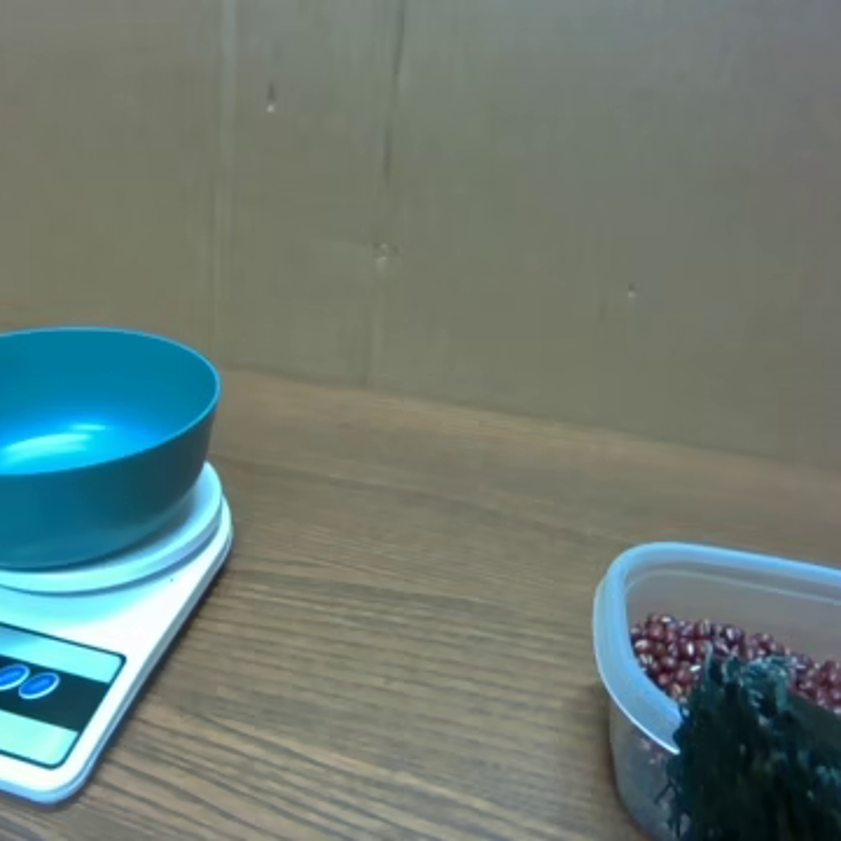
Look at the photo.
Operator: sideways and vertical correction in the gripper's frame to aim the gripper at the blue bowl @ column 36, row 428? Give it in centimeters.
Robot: Left 17.1cm, then down 11.9cm.
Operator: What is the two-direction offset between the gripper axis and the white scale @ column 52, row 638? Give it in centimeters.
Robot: Left 12.0cm, then down 15.4cm.
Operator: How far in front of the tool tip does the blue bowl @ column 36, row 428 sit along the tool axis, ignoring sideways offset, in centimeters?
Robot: 32.9cm.
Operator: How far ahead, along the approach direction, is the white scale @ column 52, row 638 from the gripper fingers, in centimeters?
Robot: 18.7cm.
